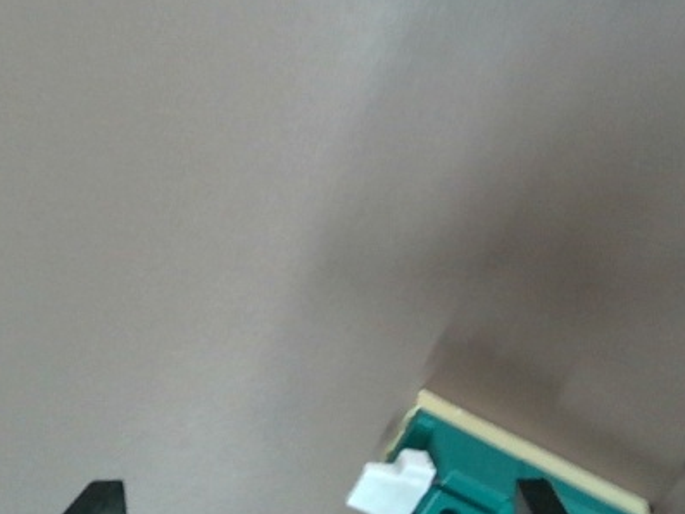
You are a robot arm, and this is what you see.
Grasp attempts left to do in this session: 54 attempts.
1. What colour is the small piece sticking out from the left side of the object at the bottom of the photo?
The small piece sticking out is white.
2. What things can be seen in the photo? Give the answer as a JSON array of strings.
["teal object with a cream edge and a white piece", "black gripper fingers", "plain grey surface"]
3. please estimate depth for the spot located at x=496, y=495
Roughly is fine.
27 cm
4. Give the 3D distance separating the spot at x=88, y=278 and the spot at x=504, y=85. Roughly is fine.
21 cm
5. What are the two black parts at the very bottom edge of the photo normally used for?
Gripping and holding objects
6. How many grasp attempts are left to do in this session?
There are 54 attempts left to do.
